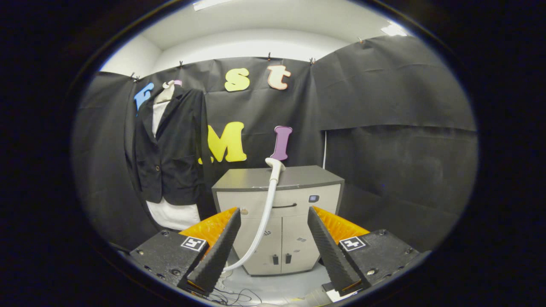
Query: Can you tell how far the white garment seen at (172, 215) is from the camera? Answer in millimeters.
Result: 426
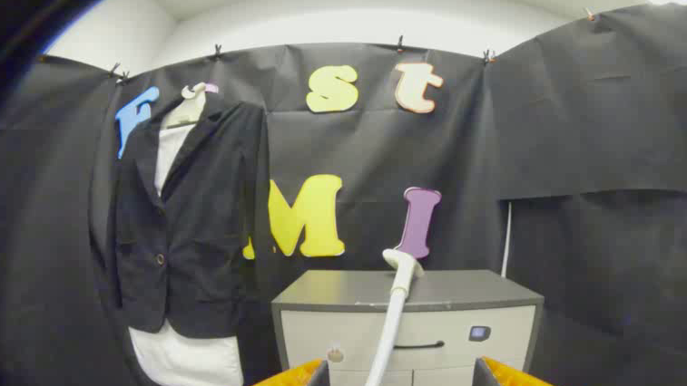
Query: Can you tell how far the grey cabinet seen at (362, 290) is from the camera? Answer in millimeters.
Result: 561
